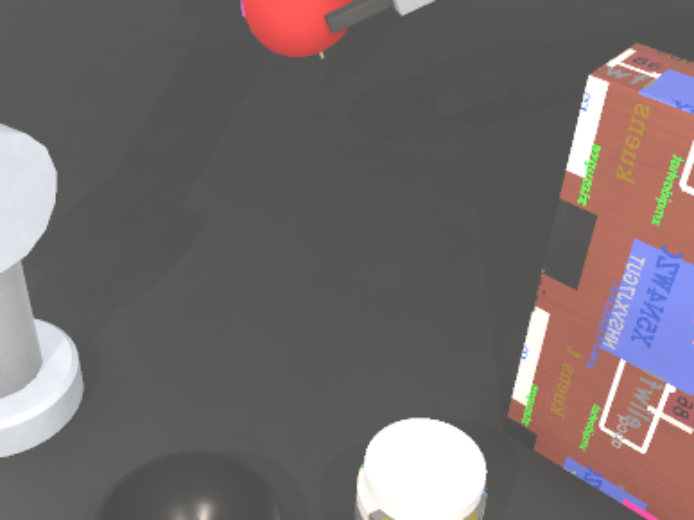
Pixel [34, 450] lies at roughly 63 centimeters from the camera.
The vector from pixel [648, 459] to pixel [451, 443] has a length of 16 centimeters.
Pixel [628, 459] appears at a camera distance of 59 centimeters.
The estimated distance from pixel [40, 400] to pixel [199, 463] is 12 centimeters.
